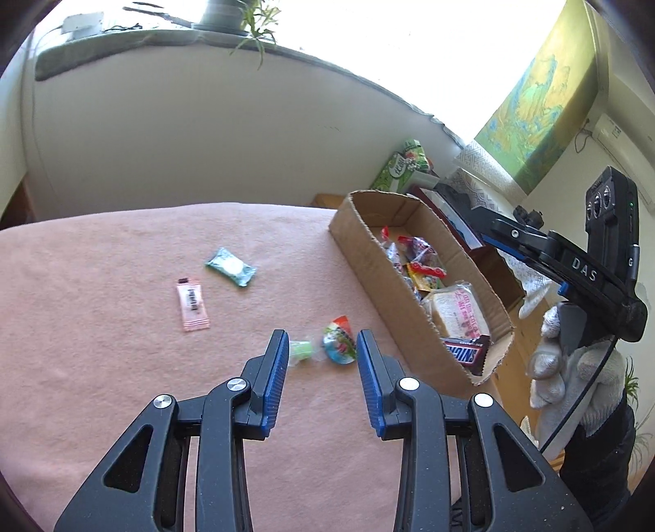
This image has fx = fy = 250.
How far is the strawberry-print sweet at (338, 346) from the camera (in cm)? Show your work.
Real size ~ 4.2 cm
Endpoints: (332, 320), (343, 365)
Apparent size = sqrt((343 - 332)**2 + (365 - 320)**2) = 46 px
Depth = focal length * real size / apparent size = 250 * 4.2 / 46 = 22.8 cm
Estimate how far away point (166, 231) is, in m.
0.223
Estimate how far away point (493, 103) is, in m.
0.709
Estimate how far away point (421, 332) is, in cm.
22.1
